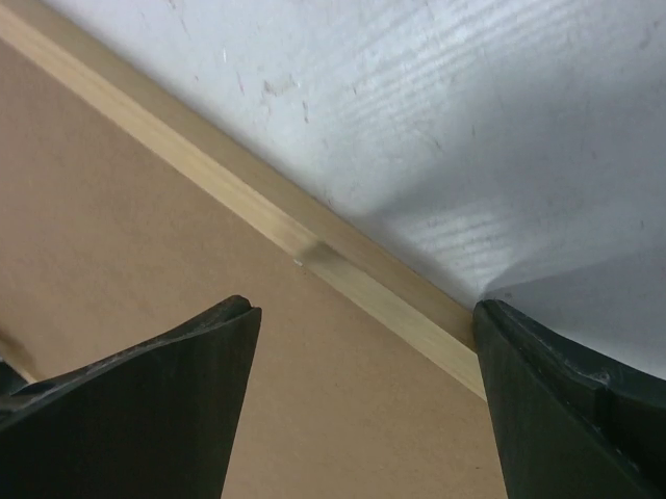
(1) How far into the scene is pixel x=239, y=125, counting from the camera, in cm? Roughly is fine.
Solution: 16 centimetres
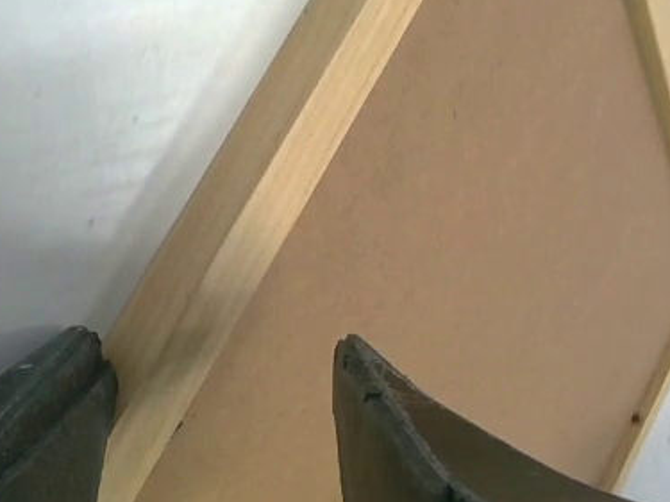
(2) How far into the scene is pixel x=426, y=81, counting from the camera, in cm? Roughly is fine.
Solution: 20 centimetres
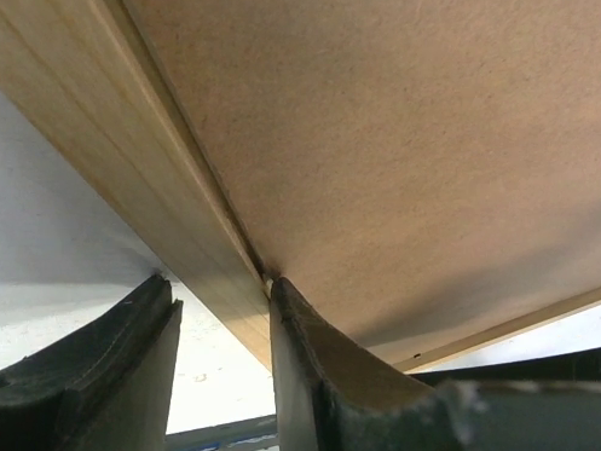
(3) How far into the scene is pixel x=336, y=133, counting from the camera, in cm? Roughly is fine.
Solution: 11 centimetres
